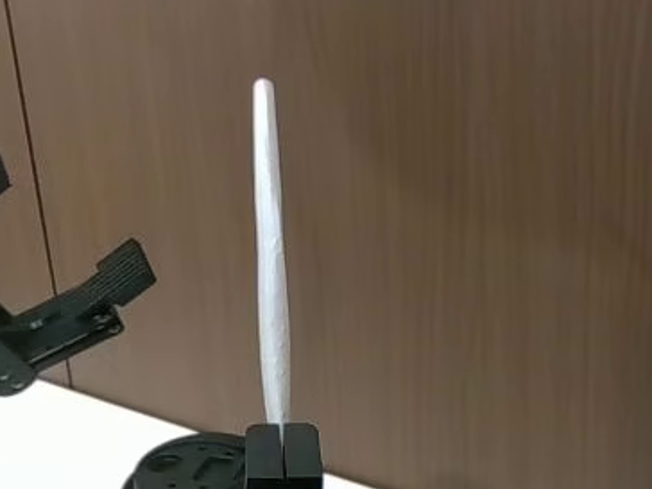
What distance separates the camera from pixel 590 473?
0.427 meters

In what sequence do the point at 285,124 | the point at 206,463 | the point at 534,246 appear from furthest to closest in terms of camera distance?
the point at 285,124 > the point at 534,246 > the point at 206,463

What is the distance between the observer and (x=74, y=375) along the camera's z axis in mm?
724

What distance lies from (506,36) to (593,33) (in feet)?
0.138

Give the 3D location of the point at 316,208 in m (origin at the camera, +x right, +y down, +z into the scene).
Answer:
(-0.007, -0.023, 0.476)

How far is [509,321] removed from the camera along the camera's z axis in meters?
0.425

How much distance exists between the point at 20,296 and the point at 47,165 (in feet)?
0.605

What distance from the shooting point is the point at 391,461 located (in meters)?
0.504

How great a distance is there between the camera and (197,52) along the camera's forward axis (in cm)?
50.2

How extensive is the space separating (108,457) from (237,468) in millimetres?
281

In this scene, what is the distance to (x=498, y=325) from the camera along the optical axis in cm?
42.9

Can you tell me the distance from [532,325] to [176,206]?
28.2cm

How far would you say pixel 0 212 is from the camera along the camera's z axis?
725 millimetres

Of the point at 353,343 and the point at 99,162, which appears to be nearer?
the point at 353,343

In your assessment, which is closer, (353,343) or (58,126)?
(353,343)

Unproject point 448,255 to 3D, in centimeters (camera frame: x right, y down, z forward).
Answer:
(7.2, 0.7, 43.2)

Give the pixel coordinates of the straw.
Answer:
[274, 253]

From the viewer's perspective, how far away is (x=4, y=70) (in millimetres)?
648
